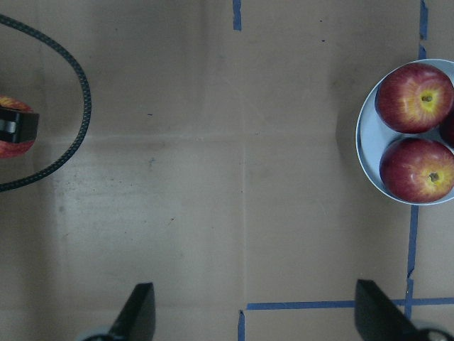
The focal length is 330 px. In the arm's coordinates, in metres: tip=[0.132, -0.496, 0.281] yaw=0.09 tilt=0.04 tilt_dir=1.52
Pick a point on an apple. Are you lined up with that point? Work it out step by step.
Apple: pixel (415, 95)
Spot straight below the gripper: (236, 198)
Offset right in the picture ~ 0.196 m
Offset up in the picture ~ 0.121 m
Picture right, in the arm's axes = (cos(yaw), sin(yaw)) = (cos(0.09), sin(0.09)) = (0.996, 0.090)
Picture up, in the arm's axes = (-sin(yaw), cos(yaw)) = (-0.090, 0.996)
Move = offset right * picture right + offset up * picture up = 0.196 * (0.996, 0.090) + 0.121 * (-0.090, 0.996) = (0.184, 0.138) m
New position = tip + move = (0.132, -0.496) + (0.184, 0.138) = (0.316, -0.358) m
Distance to move = sqrt(0.184**2 + 0.138**2) = 0.230 m
Lined up (within 0.02 m)? 0.230 >= 0.02, so no
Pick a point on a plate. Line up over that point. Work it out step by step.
Plate: pixel (374, 135)
Spot straight below the gripper: (236, 198)
Offset right in the picture ~ 0.179 m
Offset up in the picture ~ 0.080 m
Picture right, in the arm's axes = (cos(yaw), sin(yaw)) = (cos(0.09), sin(0.09)) = (0.996, 0.090)
Picture up, in the arm's axes = (-sin(yaw), cos(yaw)) = (-0.090, 0.996)
Move = offset right * picture right + offset up * picture up = 0.179 * (0.996, 0.090) + 0.080 * (-0.090, 0.996) = (0.171, 0.096) m
New position = tip + move = (0.132, -0.496) + (0.171, 0.096) = (0.303, -0.400) m
Distance to move = sqrt(0.171**2 + 0.096**2) = 0.196 m
Lined up before moving (within 0.02 m)? 0.196 >= 0.02, so no
